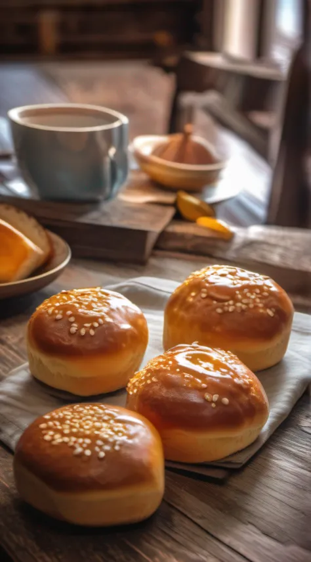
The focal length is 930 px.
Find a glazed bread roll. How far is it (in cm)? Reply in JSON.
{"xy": [91, 465], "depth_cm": 49.9}
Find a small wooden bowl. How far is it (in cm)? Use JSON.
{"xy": [176, 169], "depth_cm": 82.4}
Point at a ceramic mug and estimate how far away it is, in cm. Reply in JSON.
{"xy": [71, 150], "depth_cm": 75.6}
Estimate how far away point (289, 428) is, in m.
0.568
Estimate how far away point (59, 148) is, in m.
0.756
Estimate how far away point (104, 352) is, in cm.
56.8
